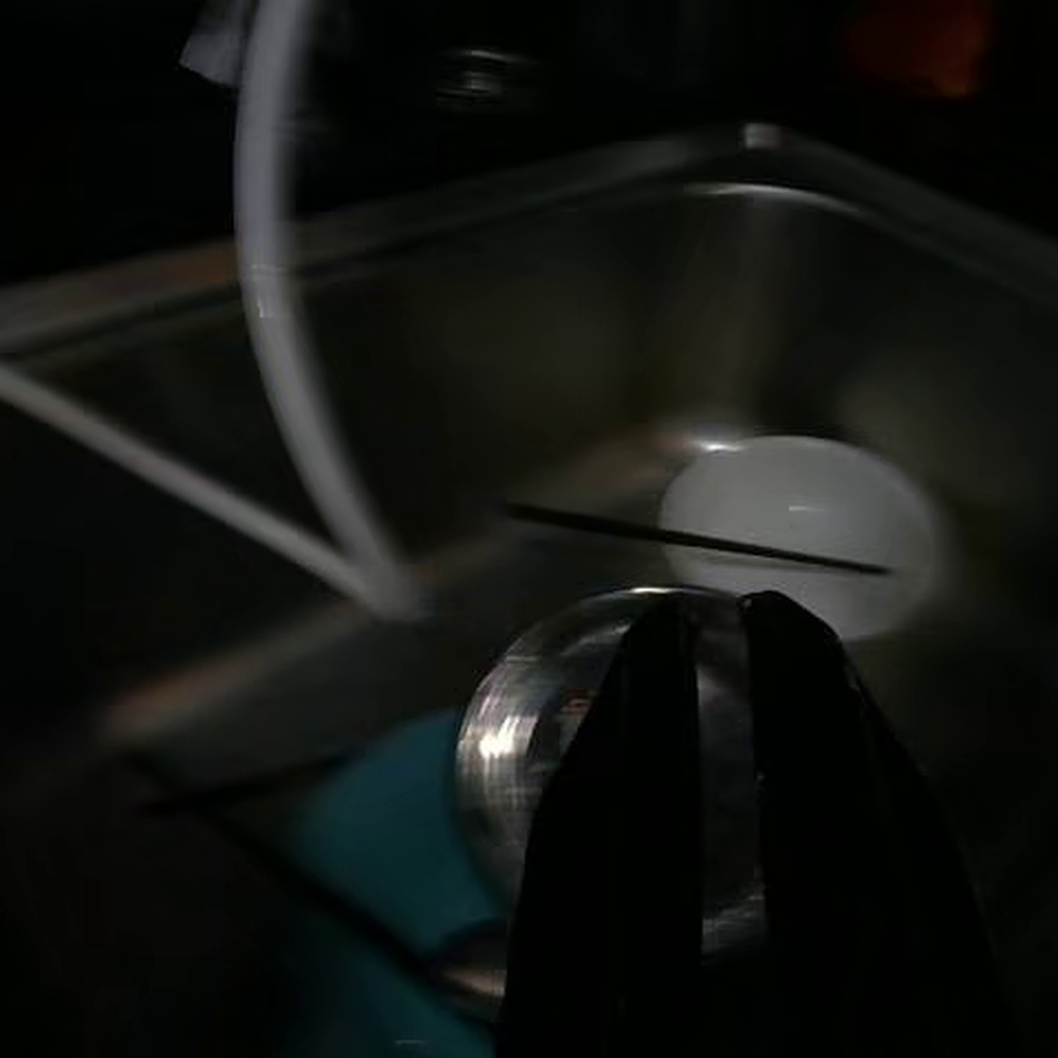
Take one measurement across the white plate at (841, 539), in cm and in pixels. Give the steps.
Real span ≈ 16.7 cm
Endpoints: (674, 479), (947, 578)
Span in the image = √((947 − 674)² + (578 − 479)²) = 290 px
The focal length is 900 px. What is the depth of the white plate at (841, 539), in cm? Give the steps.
Distance from the camera = focal length × real span ÷ span in the image = 900 × 16.7 ÷ 290 = 51.8 cm
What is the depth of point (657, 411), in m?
0.562
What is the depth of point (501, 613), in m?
0.479
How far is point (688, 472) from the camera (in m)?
0.548
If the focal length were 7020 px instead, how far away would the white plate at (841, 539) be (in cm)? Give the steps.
Distance from the camera = focal length × real span ÷ span in the image = 7020 × 16.7 ÷ 290 = 404.3 cm
